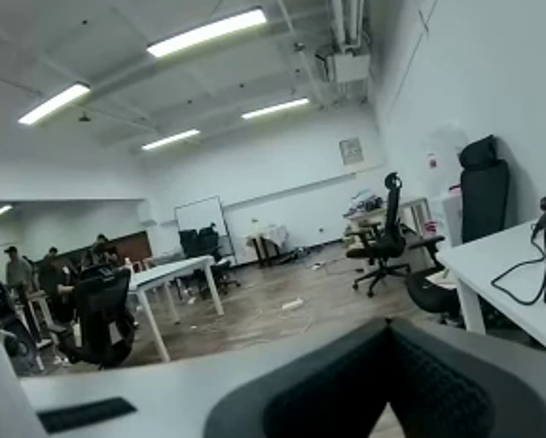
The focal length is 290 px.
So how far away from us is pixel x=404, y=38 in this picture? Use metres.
2.26 m
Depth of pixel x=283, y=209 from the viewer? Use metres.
5.86 m
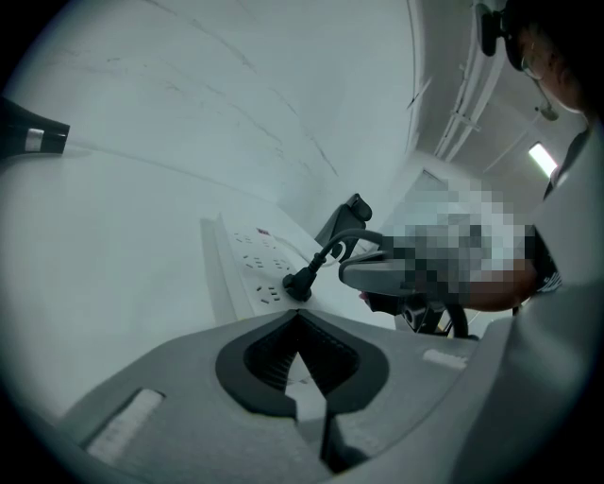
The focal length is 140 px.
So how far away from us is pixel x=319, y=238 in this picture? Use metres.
1.26 m
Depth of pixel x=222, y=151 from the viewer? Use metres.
0.32 m
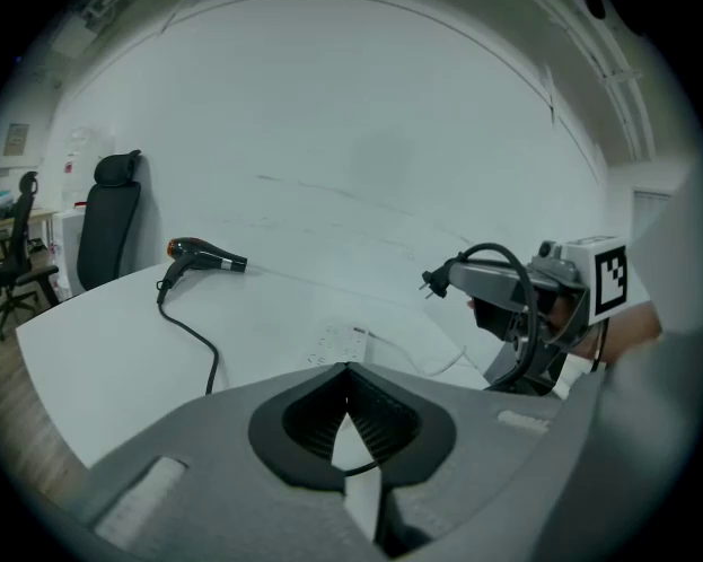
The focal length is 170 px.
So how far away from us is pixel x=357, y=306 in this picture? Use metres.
0.50 m
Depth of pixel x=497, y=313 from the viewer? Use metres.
0.16 m
